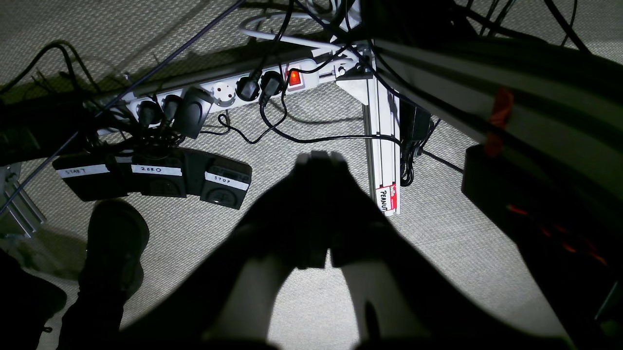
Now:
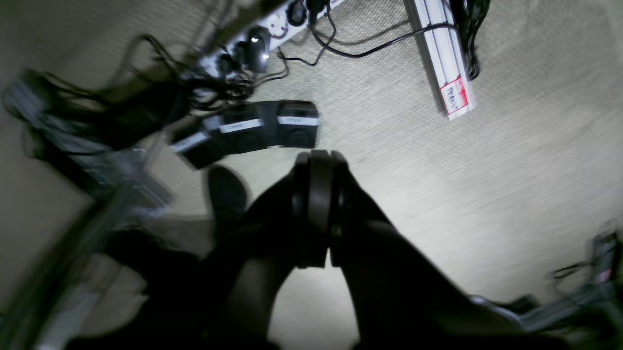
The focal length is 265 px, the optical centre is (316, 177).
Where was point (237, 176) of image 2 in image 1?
[139, 215]
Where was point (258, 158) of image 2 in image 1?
[169, 204]
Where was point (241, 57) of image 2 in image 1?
[171, 112]
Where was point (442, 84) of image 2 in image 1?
[378, 186]
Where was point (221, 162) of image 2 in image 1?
[123, 198]
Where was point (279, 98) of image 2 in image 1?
[212, 151]
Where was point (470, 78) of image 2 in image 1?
[403, 184]
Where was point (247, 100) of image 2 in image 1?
[174, 143]
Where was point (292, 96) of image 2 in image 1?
[225, 157]
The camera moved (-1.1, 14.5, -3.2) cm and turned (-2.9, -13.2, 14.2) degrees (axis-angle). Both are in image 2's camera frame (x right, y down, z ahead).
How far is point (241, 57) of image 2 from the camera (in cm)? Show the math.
Same point in image 1: (171, 112)
Lens distortion: small
Without the rotation = (171, 112) rotated by (2.9, 13.2, -14.2) degrees = (229, 132)
Parallax in y = 132 - 57 = 75 px
Pixels from centre = 132 - 177 = -45 px
Depth = (focal length * move down - pixels from centre * move ahead) / parallax = (265 * 14.5 - (-45) * (-3.2)) / 75 = (3842.5 - 144) / 75 = 3698.5 / 75 = 49.3 cm
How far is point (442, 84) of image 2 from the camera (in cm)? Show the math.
Same point in image 1: (378, 186)
Lens distortion: small
Without the rotation = (378, 186) rotated by (2.9, 13.2, -14.2) degrees = (445, 148)
Parallax in y = 148 - 84 = 64 px
Pixels from centre = 148 - 177 = -29 px
Depth = (focal length * move down - pixels from centre * move ahead) / parallax = (265 * 14.5 - (-29) * (-3.2)) / 64 = (3842.5 - 92.8) / 64 = 3749.7 / 64 = 58.6 cm
